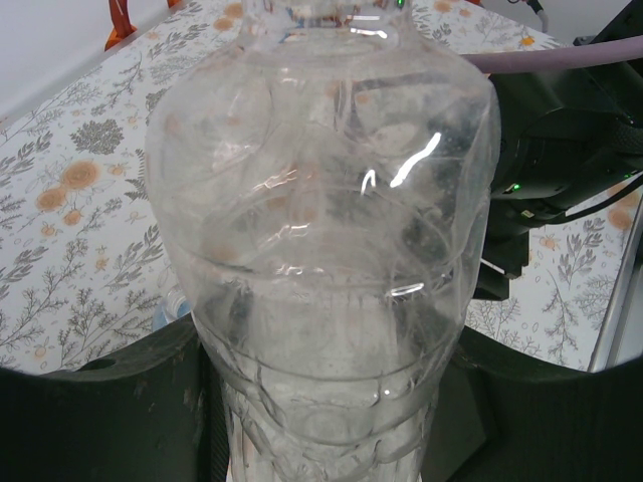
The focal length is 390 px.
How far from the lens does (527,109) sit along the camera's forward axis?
0.170 metres

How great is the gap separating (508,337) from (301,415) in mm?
388

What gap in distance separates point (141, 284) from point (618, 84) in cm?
40.7

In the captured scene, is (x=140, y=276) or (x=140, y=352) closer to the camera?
(x=140, y=352)

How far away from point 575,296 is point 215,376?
44.0 cm

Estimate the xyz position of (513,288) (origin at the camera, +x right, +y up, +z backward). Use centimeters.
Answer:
(21.1, -5.0, -42.0)

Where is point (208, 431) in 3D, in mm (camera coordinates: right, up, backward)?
(-27, -48, -98)

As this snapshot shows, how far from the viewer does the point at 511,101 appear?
0.578 ft

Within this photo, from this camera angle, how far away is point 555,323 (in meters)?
0.404

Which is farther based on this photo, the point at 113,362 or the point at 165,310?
the point at 165,310

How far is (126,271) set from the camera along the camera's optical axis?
40.5 centimetres

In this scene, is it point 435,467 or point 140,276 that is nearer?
point 435,467

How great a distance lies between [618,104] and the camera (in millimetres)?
182

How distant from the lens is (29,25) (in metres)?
0.488

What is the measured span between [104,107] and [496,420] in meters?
0.578

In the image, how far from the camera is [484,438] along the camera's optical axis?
0.200ft

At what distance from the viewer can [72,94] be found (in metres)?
0.514
